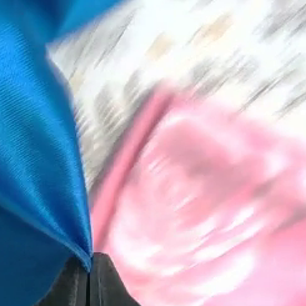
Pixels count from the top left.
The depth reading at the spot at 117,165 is 29.4cm.
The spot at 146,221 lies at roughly 29.8cm from the camera.
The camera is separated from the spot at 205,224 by 31.1cm.
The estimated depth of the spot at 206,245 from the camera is 31.3cm.
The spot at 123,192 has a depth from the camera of 29.3cm.
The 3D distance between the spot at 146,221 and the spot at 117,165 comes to 3.9cm.
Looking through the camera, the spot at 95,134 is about 30.2cm away.
